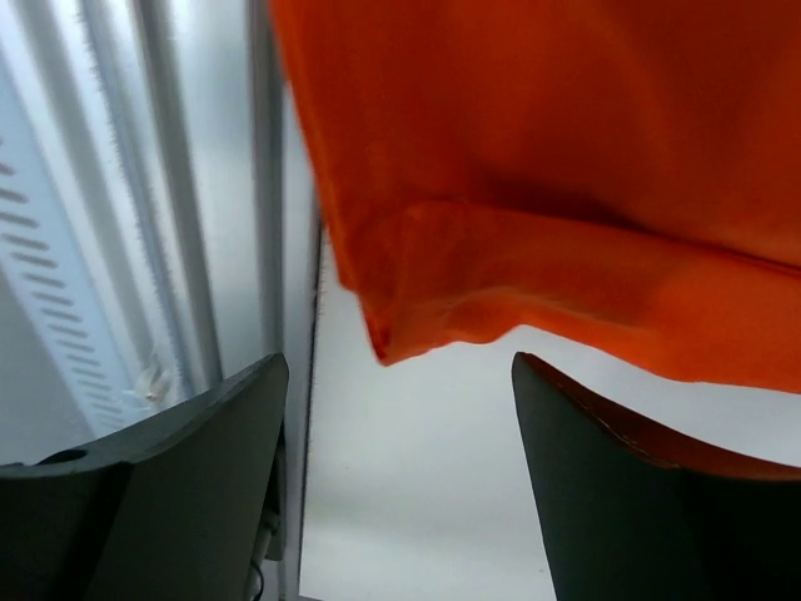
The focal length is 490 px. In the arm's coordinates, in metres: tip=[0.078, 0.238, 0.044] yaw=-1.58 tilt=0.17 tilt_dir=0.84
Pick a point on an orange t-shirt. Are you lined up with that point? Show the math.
Orange t-shirt: at (573, 168)
Where the gripper would land: (400, 348)
Error right in the picture ≈ 0.042 m
Error up in the picture ≈ 0.055 m
Picture right, in the arm's axes = (cos(yaw), sin(yaw)) = (cos(-1.58), sin(-1.58)) = (-0.009, -1.000)
Picture up, in the arm's axes = (-sin(yaw), cos(yaw)) = (1.000, -0.009)
Move = error right × picture right + error up × picture up = 0.042 × (-0.009, -1.000) + 0.055 × (1.000, -0.009) = (0.055, -0.042) m
Target = tip + move = (0.078, 0.238) + (0.055, -0.042) = (0.133, 0.196) m
Distance to move = √(0.055² + (-0.042)²) = 0.069 m
Lined up (within 0.02 m)? 0.069 ≥ 0.02, so no
